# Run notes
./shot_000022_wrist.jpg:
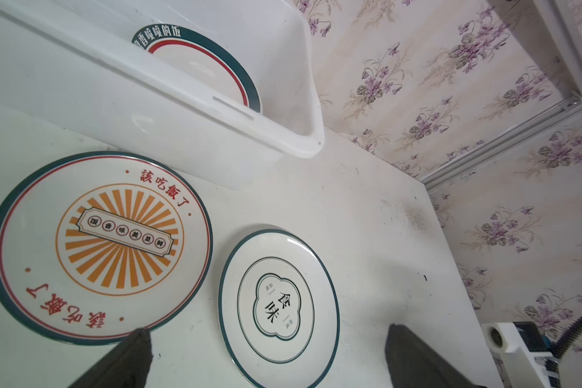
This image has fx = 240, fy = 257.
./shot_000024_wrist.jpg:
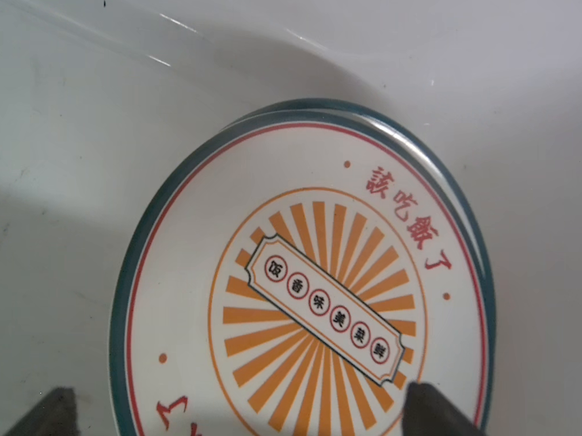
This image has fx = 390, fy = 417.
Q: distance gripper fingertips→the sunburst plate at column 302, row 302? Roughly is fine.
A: 3 inches.
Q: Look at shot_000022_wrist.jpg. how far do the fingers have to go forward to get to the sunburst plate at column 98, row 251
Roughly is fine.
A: 5 inches.
